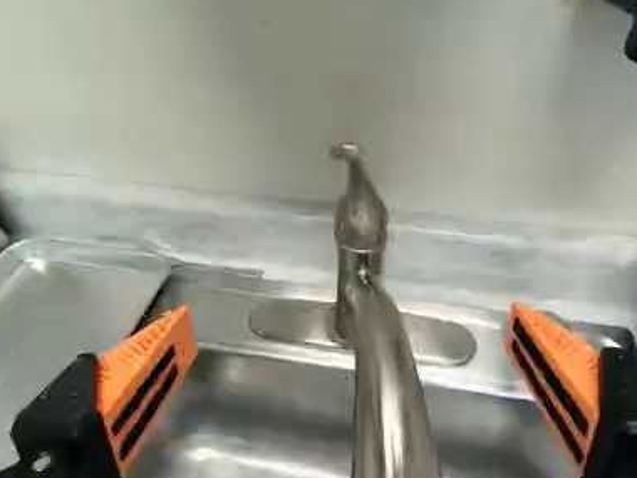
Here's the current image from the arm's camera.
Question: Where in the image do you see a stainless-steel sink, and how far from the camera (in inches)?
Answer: (282,423), 21.1 inches

